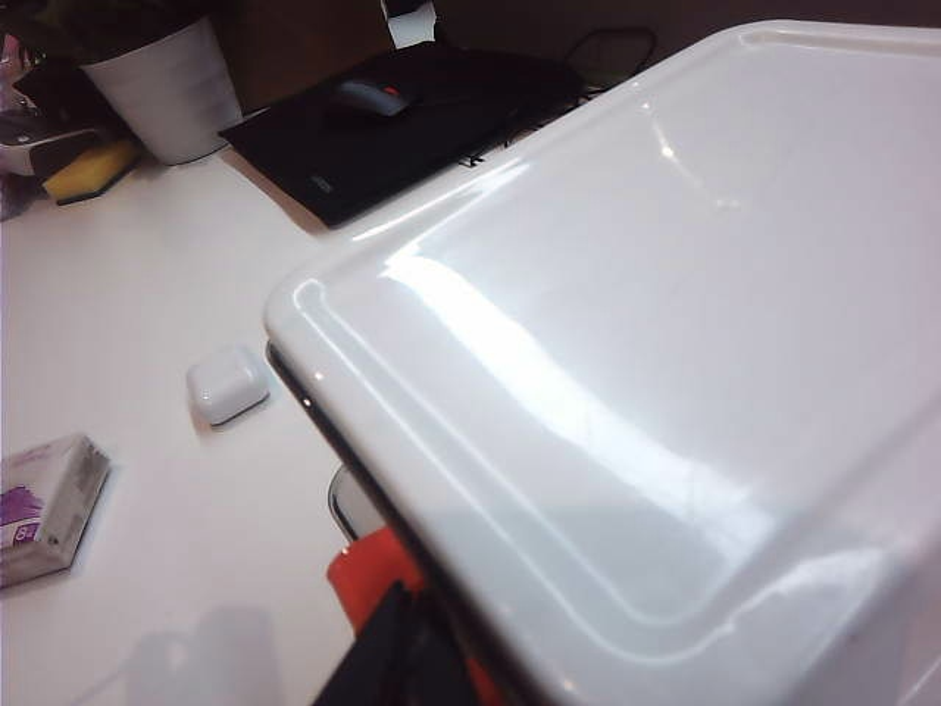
Question: I'm curious how wide the white rounded case is. Measure in m. Tell me briefly.
Answer: It's about 0.043 m across.

Question: Which is nearer in depth, the white rounded case or the mouse? Tell me briefly.
Answer: The white rounded case, by the look of it.

